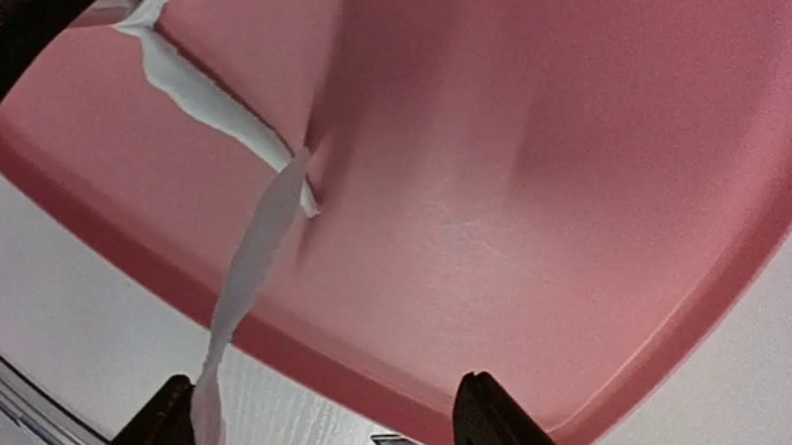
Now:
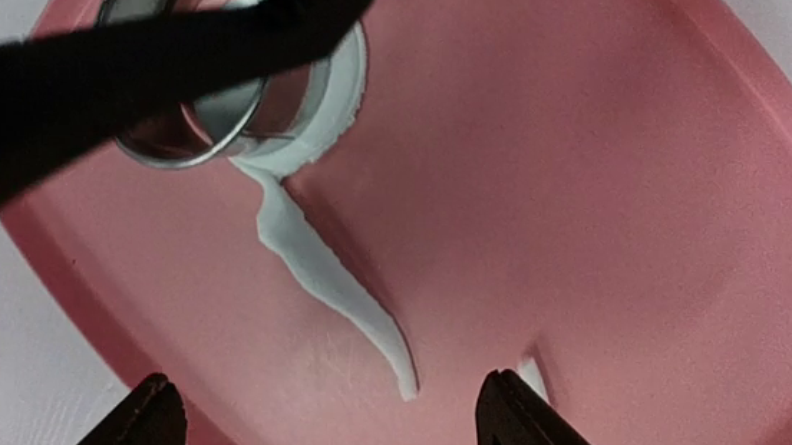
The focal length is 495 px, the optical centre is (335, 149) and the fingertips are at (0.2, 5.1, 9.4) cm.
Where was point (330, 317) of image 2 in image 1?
[222, 141]
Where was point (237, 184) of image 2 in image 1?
[126, 46]
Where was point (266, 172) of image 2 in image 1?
[139, 25]
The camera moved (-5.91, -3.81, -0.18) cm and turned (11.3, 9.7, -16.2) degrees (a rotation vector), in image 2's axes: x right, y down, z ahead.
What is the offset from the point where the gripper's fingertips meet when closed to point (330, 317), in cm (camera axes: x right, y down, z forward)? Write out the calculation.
Match in image 1: (222, 141)
Lens distortion: small
Corrected for the turn = (222, 141) rotated by (-11.3, -9.7, 16.2) degrees = (122, 195)
Disparity in x = 122 − 330 = -208 px
Pixels from centre = 122 − 335 = -213 px
Depth = (focal length × move right − pixels from centre × move ahead) ÷ disparity = (495 × (-5.91) − (-213) × (-0.18)) ÷ (-208) = (-2925.45 − 38.34) ÷ (-208) = -2963.79 ÷ (-208) = 14.2 cm
Right of the camera ≈ -0.1 cm
Down from the camera ≈ 5.0 cm
From the fingertips = (right, down, depth) − fingertips = (-0.1, 5.0, 14.2) − (0.2, 5.1, 9.4) = (-0.3, -0.1, 4.8) cm
Between the fingers? no
